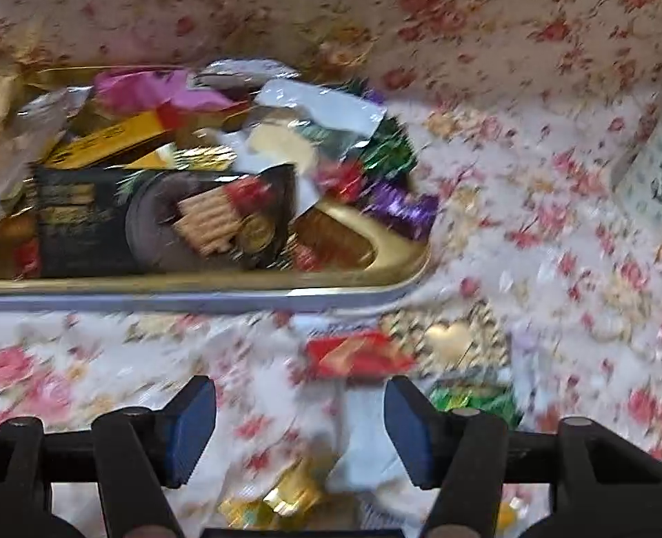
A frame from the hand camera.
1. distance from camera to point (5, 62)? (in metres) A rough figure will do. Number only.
0.31
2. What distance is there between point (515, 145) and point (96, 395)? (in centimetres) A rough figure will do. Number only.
38
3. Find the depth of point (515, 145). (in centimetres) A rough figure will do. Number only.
42
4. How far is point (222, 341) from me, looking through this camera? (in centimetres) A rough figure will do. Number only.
26
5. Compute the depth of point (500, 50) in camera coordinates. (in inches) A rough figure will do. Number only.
14
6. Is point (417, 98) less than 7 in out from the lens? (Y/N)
N
